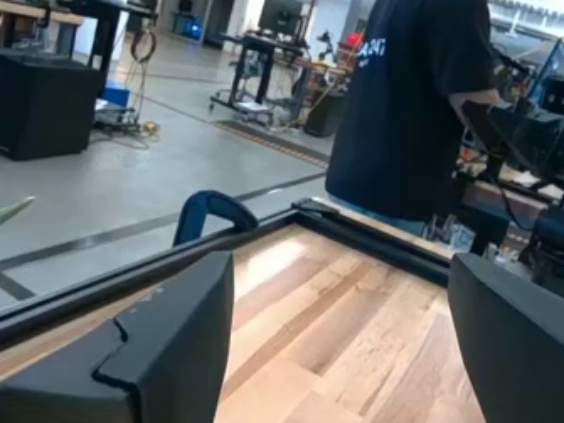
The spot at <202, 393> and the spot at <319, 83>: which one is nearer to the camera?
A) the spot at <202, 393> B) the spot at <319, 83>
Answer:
A) the spot at <202, 393>
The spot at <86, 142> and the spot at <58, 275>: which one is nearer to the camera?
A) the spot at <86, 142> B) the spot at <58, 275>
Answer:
B) the spot at <58, 275>
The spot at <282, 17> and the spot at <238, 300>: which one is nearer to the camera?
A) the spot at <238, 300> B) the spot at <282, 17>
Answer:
A) the spot at <238, 300>
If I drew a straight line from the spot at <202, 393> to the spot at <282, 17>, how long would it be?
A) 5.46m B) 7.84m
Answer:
A) 5.46m
